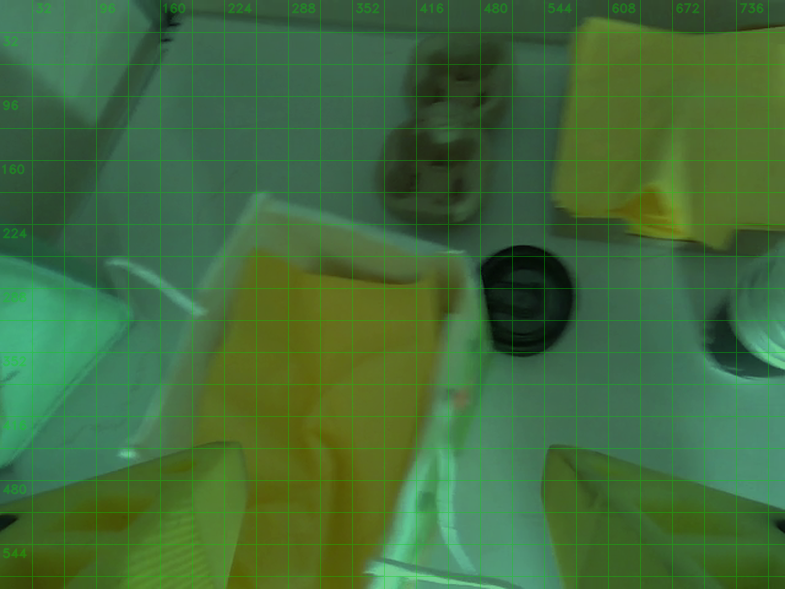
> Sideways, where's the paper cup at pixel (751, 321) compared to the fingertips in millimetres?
235 right
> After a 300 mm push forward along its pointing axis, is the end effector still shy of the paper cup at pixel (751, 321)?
nope
